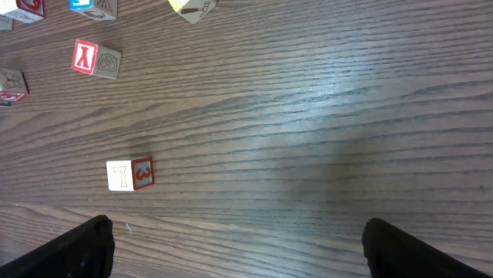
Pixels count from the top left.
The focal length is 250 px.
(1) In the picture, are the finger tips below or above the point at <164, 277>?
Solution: In the picture, the finger tips are above the point at <164, 277>.
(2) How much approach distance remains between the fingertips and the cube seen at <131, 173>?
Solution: 0.125 meters or so.
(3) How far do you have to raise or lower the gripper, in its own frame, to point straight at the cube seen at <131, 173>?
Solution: Move 0.055 meters down.
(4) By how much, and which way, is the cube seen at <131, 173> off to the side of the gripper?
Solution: 0.106 meters left, approximately.
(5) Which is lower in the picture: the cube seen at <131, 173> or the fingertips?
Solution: In the picture, the fingertips appear lower than the cube seen at <131, 173>.
